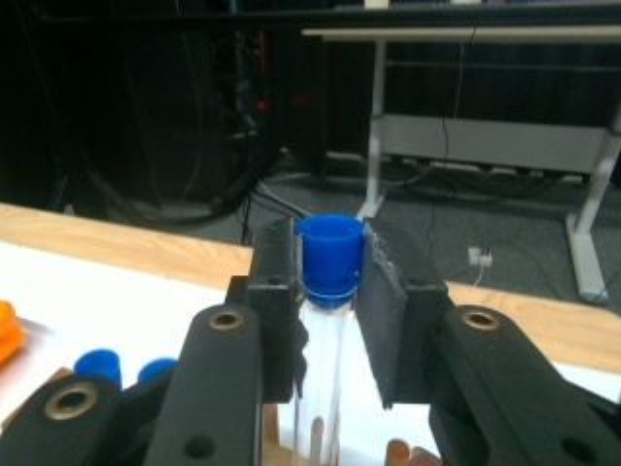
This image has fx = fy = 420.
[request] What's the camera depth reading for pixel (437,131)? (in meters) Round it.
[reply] 1.6 meters
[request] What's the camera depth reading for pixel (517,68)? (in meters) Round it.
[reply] 1.7 meters
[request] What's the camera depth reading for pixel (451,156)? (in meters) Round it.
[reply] 1.6 meters
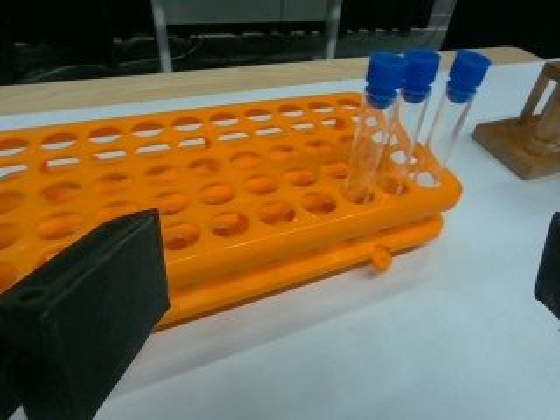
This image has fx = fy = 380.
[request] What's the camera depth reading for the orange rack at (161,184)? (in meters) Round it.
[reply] 0.2 meters
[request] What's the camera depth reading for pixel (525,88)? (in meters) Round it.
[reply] 0.4 meters
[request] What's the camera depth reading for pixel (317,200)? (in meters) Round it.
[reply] 0.2 meters
